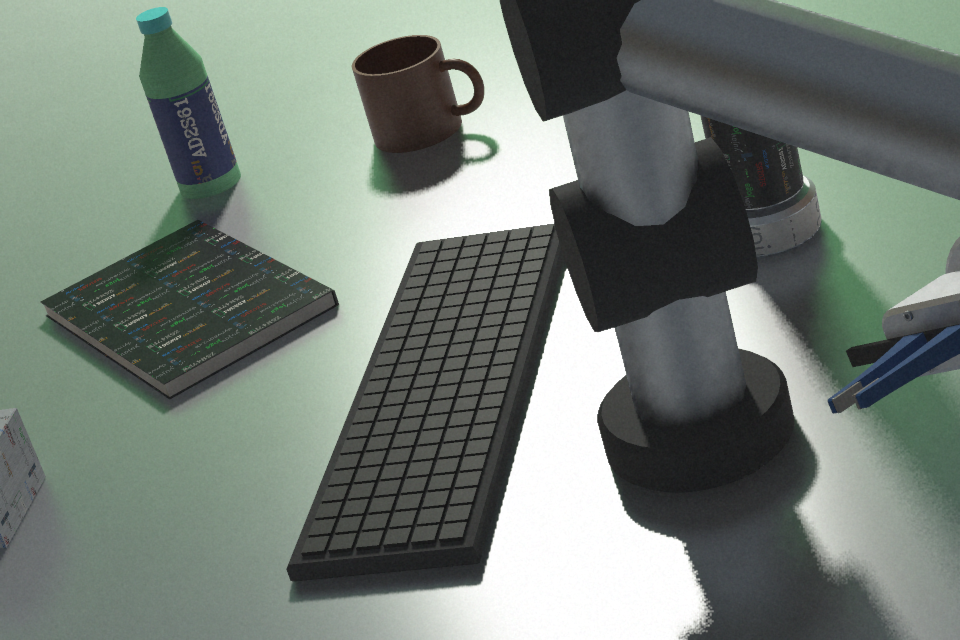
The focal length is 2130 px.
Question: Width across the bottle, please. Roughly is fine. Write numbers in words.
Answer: six centimetres

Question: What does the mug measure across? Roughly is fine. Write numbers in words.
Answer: eleven centimetres

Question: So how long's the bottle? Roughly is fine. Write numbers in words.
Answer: eighteen centimetres

